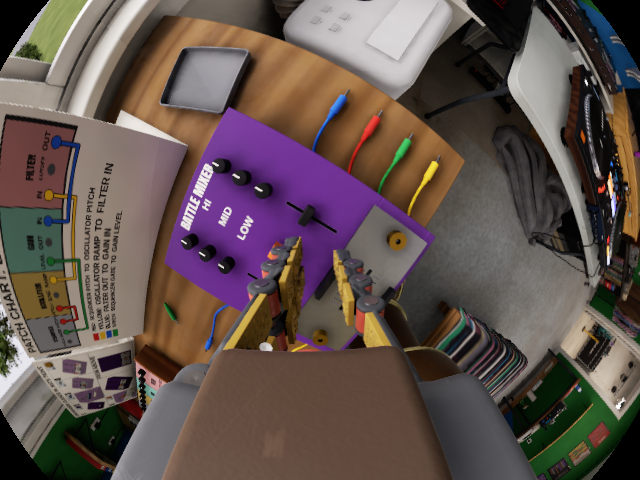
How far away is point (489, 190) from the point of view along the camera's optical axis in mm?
1123

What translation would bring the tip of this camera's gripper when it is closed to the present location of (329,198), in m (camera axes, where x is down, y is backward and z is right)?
(-0.063, -0.039, 0.010)

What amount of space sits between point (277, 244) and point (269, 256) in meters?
0.016

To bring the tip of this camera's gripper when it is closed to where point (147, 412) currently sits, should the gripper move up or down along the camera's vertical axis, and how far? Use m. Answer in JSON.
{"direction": "down", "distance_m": 0.019}

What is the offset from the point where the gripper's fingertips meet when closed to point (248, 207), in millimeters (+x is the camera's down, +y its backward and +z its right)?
(-56, -41, -70)

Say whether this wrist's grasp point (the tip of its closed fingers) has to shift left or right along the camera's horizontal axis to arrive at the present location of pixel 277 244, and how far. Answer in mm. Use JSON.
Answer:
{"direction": "left", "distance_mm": 41}

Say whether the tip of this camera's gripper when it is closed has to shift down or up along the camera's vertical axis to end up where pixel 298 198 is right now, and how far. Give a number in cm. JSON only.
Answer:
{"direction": "up", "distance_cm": 6.3}

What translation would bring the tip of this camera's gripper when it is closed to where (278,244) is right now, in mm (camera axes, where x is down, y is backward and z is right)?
(-19, -47, -40)

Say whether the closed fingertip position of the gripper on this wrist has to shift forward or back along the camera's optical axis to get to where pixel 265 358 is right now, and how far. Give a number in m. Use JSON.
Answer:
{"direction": "back", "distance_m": 0.138}

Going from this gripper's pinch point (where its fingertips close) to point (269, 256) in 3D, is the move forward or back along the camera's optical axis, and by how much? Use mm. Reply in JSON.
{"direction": "forward", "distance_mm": 37}

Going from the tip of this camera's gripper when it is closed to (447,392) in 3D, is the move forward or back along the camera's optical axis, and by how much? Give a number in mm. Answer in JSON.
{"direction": "back", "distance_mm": 131}

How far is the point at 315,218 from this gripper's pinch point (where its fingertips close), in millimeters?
63

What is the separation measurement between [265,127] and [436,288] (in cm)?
148.8

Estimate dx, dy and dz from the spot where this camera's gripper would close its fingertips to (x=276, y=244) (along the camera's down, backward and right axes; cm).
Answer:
(-1.9, -4.4, -4.2)

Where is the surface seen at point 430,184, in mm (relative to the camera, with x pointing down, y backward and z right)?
(-77, -270, 154)

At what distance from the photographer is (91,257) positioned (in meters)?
0.188

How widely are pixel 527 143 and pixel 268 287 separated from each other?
1.738m

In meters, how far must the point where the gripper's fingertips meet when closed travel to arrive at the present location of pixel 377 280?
0.092

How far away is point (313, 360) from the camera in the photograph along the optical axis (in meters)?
0.029

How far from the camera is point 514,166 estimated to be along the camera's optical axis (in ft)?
3.274
